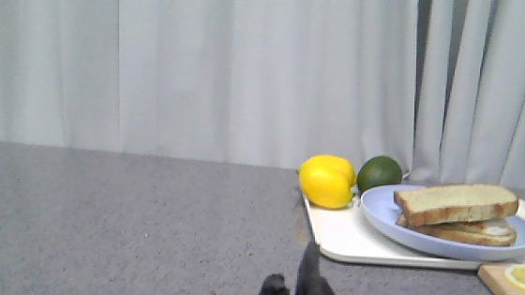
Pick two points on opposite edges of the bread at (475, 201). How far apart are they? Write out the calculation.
True span ~ 14.1 cm
Edges: (402, 209), (518, 197)
Span in pixels = sqrt((518 - 402)**2 + (209 - 197)**2) = 117 px
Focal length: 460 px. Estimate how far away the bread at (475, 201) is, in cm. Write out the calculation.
Depth = focal length * true span / span in pixels = 460 * 14.1 / 117 = 55.4 cm
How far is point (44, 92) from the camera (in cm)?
75.8
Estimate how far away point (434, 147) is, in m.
0.851
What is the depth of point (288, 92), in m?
0.797
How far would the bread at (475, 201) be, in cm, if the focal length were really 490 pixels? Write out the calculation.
Depth = focal length * true span / span in pixels = 490 * 14.1 / 117 = 59.1 cm
